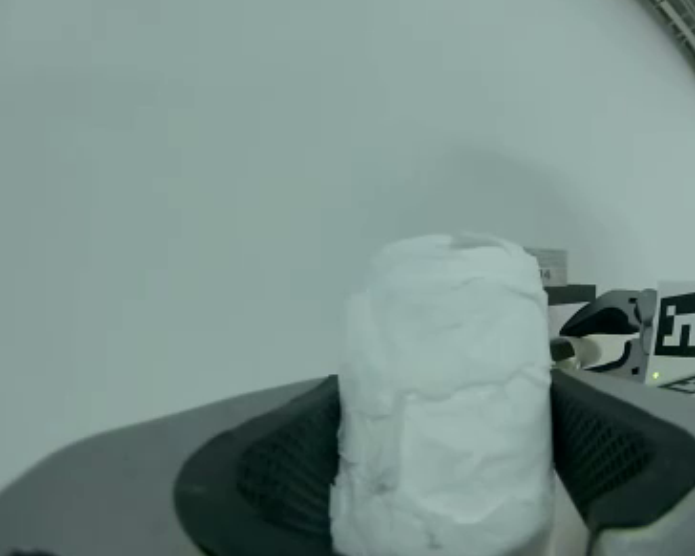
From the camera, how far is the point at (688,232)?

Around 463 mm.

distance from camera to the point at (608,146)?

Around 378 mm.

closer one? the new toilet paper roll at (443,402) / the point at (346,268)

The new toilet paper roll at (443,402).

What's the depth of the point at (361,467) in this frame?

Around 77 mm.

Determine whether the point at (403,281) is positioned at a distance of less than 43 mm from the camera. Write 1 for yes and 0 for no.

0

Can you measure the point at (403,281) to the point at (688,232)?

Around 1067 mm.

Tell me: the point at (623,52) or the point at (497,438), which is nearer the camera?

The point at (497,438).

